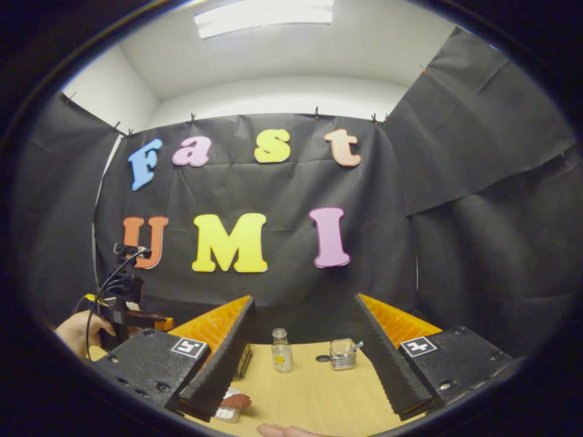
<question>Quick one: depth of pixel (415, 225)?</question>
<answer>82.4 centimeters</answer>
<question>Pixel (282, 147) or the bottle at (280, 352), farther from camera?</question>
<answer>Pixel (282, 147)</answer>
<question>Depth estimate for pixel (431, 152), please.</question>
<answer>68.4 centimeters</answer>
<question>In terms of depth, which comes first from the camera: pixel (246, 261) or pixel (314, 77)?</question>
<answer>Pixel (246, 261)</answer>
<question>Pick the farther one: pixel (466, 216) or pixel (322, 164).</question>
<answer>Pixel (322, 164)</answer>
